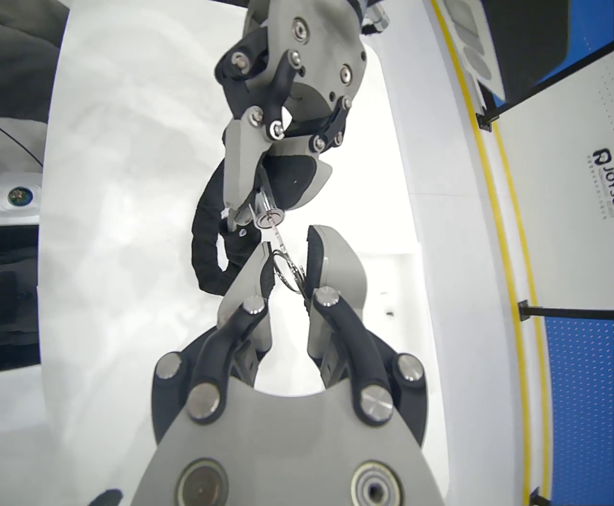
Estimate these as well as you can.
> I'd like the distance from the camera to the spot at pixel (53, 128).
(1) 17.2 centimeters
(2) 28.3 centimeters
(2) 28.3 centimeters
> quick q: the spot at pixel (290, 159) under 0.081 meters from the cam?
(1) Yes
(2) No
(2) No
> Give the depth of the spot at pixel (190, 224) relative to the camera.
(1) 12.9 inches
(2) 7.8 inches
(1) 12.9 inches
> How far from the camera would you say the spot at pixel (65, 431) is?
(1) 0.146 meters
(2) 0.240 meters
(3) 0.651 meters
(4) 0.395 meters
(2) 0.240 meters
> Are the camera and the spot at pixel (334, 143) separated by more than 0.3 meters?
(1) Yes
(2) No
(2) No
